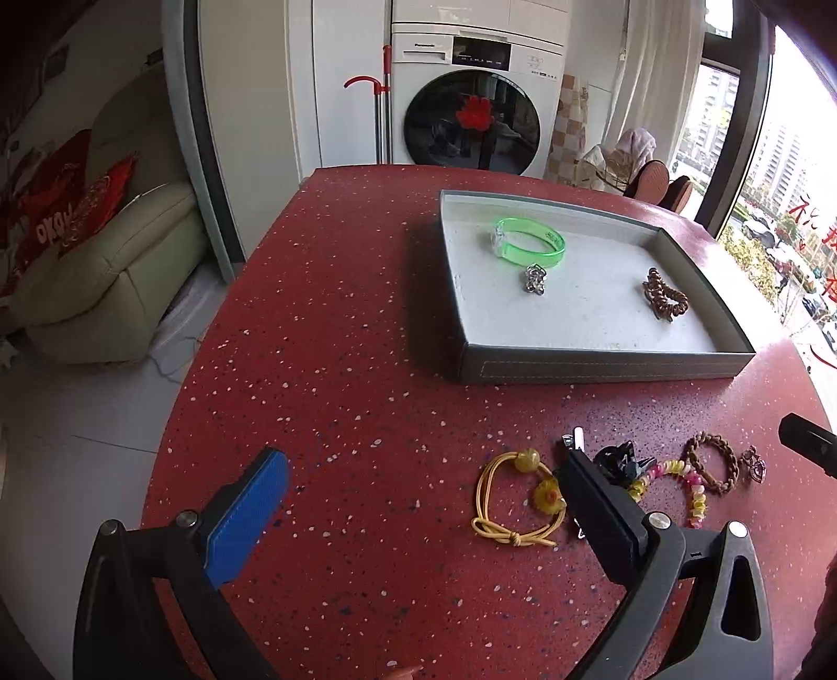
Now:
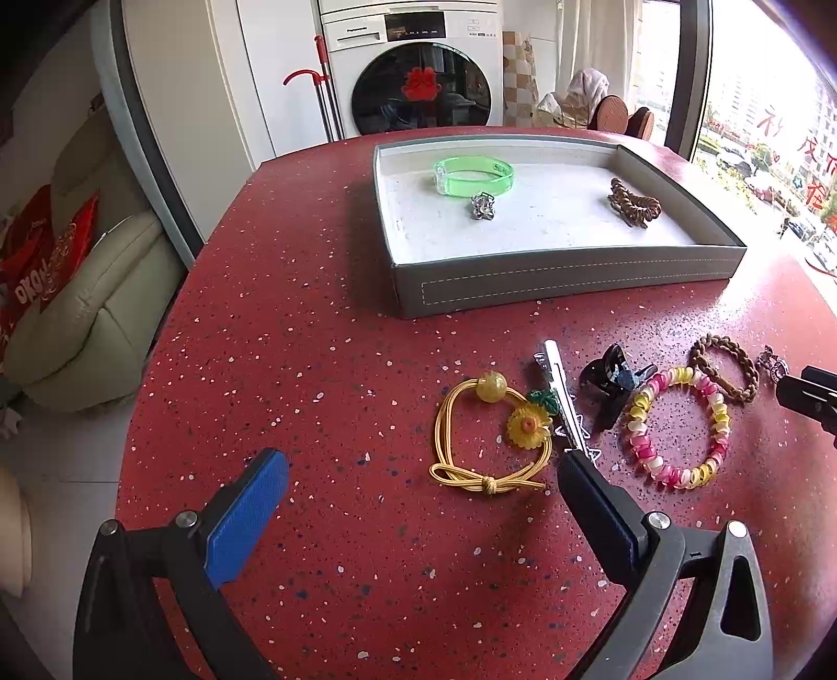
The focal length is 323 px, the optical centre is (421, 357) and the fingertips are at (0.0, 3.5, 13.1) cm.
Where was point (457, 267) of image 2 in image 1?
[517, 354]
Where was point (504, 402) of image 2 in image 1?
[534, 473]
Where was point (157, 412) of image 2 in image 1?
[200, 420]
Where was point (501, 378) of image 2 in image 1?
[536, 454]
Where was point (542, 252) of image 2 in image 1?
[587, 353]
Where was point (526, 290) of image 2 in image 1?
[564, 377]
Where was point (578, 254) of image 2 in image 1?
[615, 356]
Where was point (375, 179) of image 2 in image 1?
[442, 230]
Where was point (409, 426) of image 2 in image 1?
[456, 483]
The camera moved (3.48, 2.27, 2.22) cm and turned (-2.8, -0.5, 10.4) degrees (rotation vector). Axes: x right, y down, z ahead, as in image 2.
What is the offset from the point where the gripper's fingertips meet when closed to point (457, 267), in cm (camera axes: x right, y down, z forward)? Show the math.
In image 1: (517, 354)
Lens distortion: small
Without the rotation = (517, 354) rotated by (2.8, 0.5, -10.4) degrees = (517, 321)
Parallax in x = 517 − 457 = 60 px
Pixels from centre = 517 − 421 = 96 px
Depth = (focal length × move right − pixels from centre × move ahead) / parallax = (323 × 3.48 − 96 × 2.22) / 60 = (1124.04 − 213.12) / 60 = 910.92 / 60 = 15.2 cm
Right of the camera = (x − centre x) × depth / focal length = (457 − 421) × 15.2 / 323 = 1.7 cm
Down from the camera = (y − centre y) × depth / focal length = (267 − 357) × 15.2 / 323 = -4.2 cm
Offset = (right, down, depth) − fingertips = (1.7, -4.2, 15.2) − (0.0, 3.5, 13.1) = (1.7, -7.7, 2.1) cm
If I closed now, would that point be between the fingertips? no
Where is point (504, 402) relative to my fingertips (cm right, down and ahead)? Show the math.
In image 1: (534, 473)
Lens distortion: too large to triangulate
Depth ≈ 14.1 cm
Right of the camera = (x − centre x) × depth / focal length = (504 − 421) × 14.1 / 323 = 3.6 cm
Down from the camera = (y − centre y) × depth / focal length = (402 − 357) × 14.1 / 323 = 2.0 cm
Offset = (right, down, depth) − fingertips = (3.6, 2.0, 14.1) − (0.0, 3.5, 13.1) = (3.6, -1.5, 1.0) cm
If I closed now, would that point be between the fingertips? maybe
